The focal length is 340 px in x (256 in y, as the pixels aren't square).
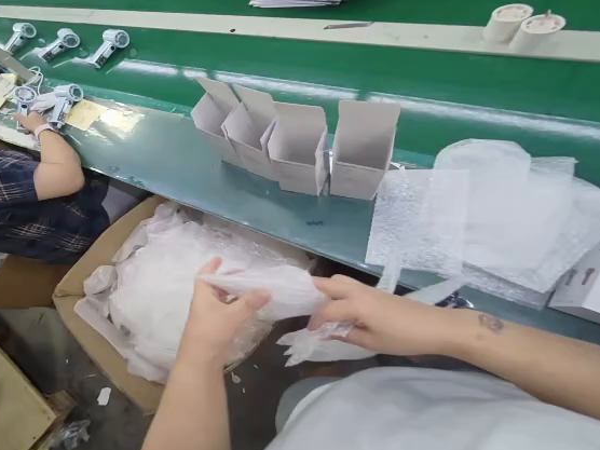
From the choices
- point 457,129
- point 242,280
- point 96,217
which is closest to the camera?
point 242,280

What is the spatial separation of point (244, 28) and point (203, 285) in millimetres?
894

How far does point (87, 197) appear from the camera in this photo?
87.8 centimetres

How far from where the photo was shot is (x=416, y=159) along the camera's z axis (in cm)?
67.8

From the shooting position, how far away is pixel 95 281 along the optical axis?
791 millimetres

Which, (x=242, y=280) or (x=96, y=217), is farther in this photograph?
(x=96, y=217)

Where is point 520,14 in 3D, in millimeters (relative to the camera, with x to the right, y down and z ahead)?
(370, -492, 701)

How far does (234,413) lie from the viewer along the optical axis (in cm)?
131.6

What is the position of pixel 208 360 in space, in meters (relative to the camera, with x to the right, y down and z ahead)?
(-0.093, 0.178, 0.336)

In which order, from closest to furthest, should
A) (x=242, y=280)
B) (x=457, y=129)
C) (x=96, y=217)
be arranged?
(x=242, y=280)
(x=457, y=129)
(x=96, y=217)

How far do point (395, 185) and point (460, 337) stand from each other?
377mm

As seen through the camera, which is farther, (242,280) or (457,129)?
(457,129)

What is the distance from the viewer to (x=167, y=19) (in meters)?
0.89

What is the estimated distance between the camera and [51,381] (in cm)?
126.7

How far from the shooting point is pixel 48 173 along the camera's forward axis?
24.67 inches

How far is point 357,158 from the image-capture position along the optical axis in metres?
0.51

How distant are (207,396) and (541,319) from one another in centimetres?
50.6

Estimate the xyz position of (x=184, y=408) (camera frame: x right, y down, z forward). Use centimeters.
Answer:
(-11.1, 23.3, 32.1)

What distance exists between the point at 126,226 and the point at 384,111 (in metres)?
0.66

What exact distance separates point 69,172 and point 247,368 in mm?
1086

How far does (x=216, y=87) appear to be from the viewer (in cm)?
53.3

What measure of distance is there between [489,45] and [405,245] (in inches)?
21.29
